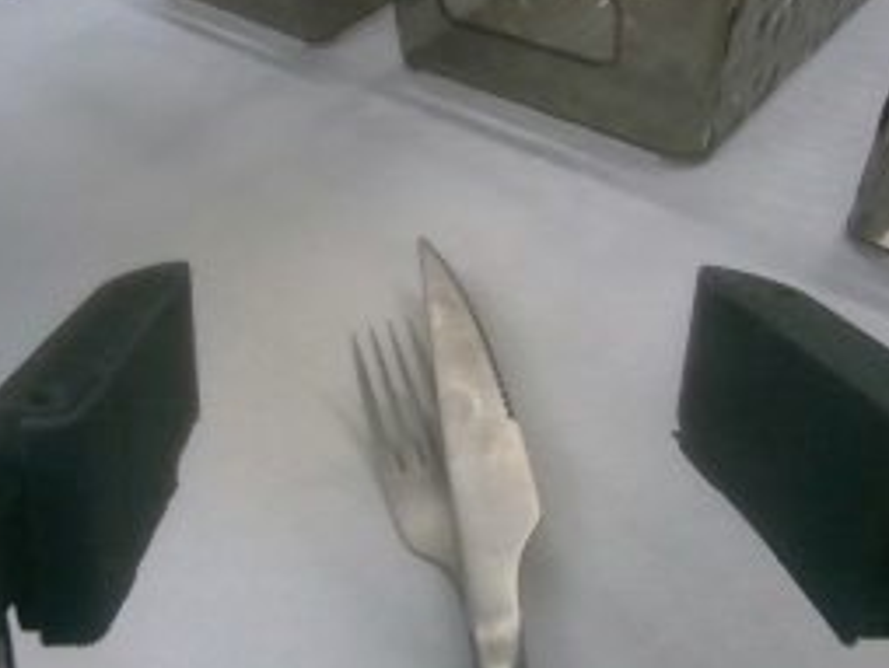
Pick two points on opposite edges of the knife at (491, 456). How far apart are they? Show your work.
Real size ≈ 1.9 cm
Edge pixels: (449, 462), (525, 452)
Size in pixels = √((525 − 449)² + (462 − 452)²) = 77 px
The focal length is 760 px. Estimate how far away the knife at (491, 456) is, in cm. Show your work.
Distance from the camera = focal length × real size / size in pixels = 760 × 1.9 / 77 = 18.8 cm
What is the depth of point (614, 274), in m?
0.24
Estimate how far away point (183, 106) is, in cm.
36.6
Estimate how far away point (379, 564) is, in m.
0.19
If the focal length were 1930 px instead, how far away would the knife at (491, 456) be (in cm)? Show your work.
Distance from the camera = focal length × real size / size in pixels = 1930 × 1.9 / 77 = 47.6 cm
